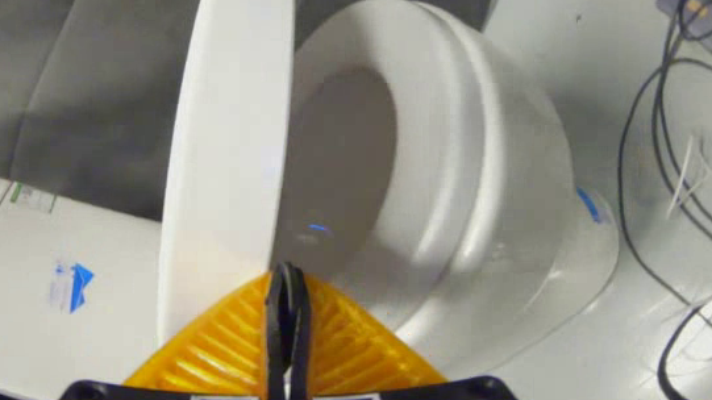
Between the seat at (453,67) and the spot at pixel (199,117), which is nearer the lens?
The spot at pixel (199,117).
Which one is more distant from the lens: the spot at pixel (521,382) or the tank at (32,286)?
The spot at pixel (521,382).
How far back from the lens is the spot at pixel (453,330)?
8.6 in.
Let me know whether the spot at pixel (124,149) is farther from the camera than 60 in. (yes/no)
No.
